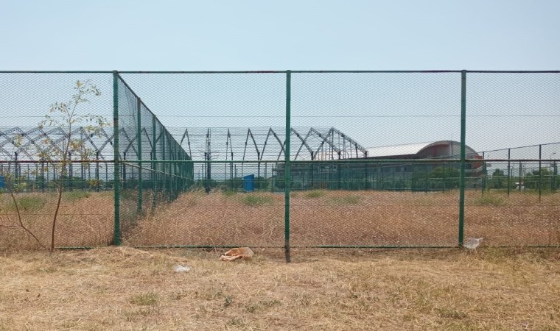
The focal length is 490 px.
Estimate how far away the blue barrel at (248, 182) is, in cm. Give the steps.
Endpoints: (249, 174), (248, 191)
Real span ≈ 31.9 cm
Span in pixels = sqrt((249 - 248)^2 + (191 - 174)^2) = 17 px
Depth = focal length * real span / span in pixels = 490 * 31.9 / 17 = 919.5 cm
